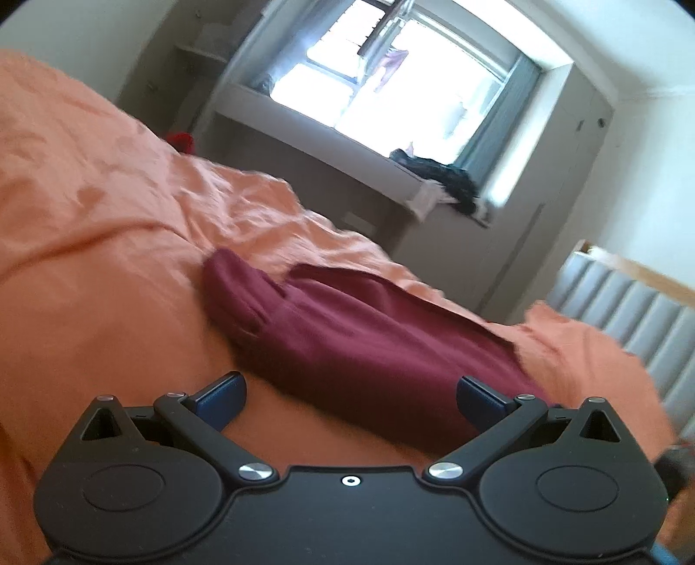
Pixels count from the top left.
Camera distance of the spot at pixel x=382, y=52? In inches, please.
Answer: 79.1 in
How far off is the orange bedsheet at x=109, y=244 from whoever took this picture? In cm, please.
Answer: 15.5 cm
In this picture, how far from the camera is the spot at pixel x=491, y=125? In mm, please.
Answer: 2112 mm
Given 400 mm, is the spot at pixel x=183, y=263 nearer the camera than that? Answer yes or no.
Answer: yes
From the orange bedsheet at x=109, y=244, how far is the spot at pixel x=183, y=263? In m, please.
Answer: 0.052 m
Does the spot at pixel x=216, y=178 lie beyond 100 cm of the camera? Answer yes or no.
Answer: no
